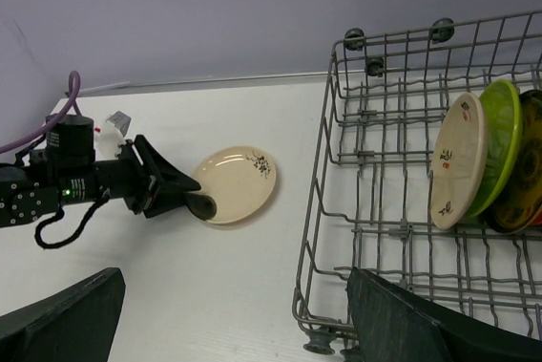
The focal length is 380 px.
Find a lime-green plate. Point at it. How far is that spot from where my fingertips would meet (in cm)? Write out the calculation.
Where the fingertips would meet: pixel (233, 274), depth: about 14.9 cm
Lime-green plate: pixel (500, 103), depth: about 38.0 cm
Forward = object depth - fingertip depth = 38.0 - 14.9 = 23.1 cm
Right of the fingertips: about 27.3 cm
Down from the fingertips: about -14.2 cm
Straight-line distance = sqrt(forward^2 + right^2 + down^2) = sqrt(23.1^2 + 27.3^2 + (-14.2)^2) = 38.5 cm
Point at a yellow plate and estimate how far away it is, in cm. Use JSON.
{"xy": [517, 206], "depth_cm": 37.5}
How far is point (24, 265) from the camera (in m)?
0.662
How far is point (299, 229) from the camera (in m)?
0.520
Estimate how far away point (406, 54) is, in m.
0.562
